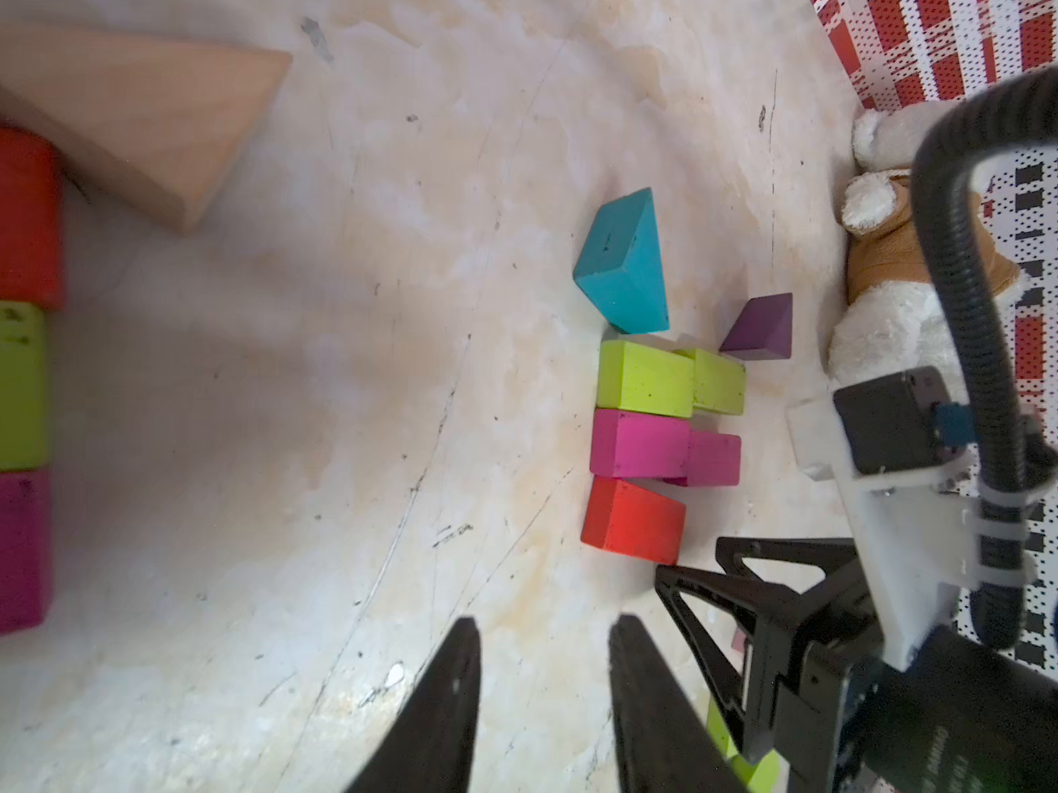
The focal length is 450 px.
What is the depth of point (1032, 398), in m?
0.506
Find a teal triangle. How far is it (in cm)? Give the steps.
Location: (624, 261)
Edge pixels: (573, 270), (661, 258)
Size in the image = sqrt((661 - 573)**2 + (270 - 258)**2) = 89 px
Actual size ~ 3.8 cm
Distance = focal length * actual size / size in the image = 450 * 3.8 / 89 = 19.2 cm
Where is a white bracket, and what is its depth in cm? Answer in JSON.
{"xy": [895, 533], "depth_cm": 16.0}
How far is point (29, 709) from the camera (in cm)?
9.5
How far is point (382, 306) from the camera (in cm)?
14.5
